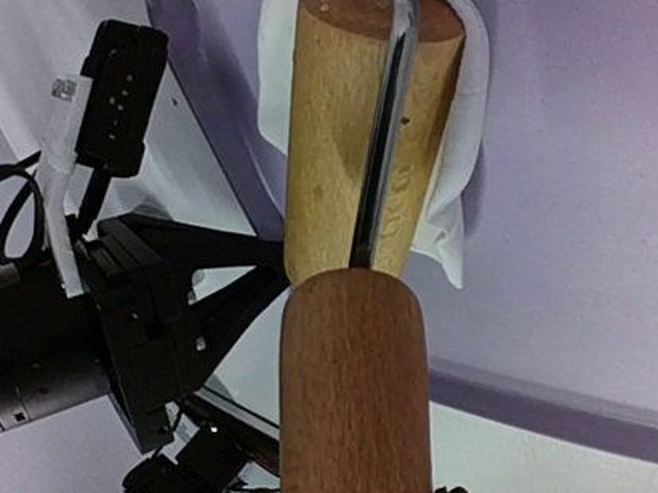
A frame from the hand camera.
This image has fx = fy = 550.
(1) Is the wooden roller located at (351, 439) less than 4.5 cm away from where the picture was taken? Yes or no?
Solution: no
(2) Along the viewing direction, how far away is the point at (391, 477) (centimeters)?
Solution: Its depth is about 7.8 cm.
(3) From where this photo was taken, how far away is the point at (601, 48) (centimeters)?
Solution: Depth: 9.4 cm.
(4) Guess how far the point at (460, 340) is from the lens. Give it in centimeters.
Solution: It's roughly 19.4 cm from the lens.
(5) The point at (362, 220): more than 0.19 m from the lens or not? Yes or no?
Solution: no
